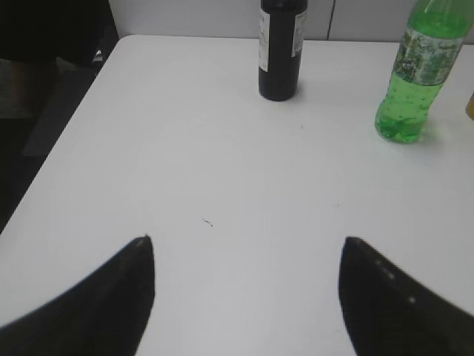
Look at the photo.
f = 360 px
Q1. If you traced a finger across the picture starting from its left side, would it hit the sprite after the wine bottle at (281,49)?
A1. yes

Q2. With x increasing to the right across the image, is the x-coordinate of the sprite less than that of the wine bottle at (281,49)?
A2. no

